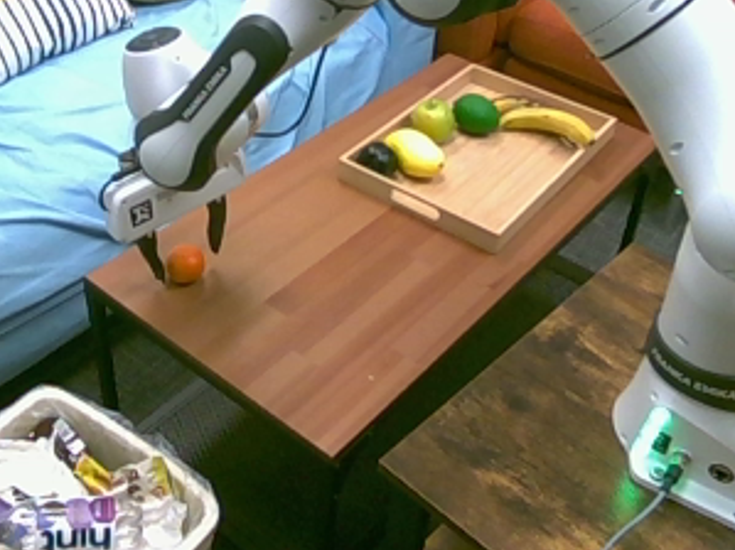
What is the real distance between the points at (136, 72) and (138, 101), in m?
0.038
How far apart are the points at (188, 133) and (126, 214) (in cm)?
22.0
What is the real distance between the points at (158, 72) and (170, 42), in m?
0.037
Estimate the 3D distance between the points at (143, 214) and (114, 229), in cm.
4.1
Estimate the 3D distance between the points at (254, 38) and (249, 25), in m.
0.013
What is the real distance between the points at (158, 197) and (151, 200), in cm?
1.1
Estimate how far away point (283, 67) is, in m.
0.973
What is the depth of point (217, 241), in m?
1.334
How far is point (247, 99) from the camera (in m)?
0.988
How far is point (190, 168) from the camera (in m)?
1.047
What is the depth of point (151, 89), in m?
1.131
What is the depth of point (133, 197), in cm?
120.1
